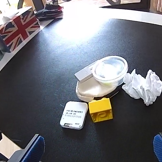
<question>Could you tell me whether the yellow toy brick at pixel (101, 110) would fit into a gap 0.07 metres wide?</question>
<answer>Yes.</answer>
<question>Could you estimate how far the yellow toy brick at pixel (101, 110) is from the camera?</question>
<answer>It's about 0.200 metres away.</answer>
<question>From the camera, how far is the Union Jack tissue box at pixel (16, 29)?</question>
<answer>Maybe 0.399 metres.</answer>
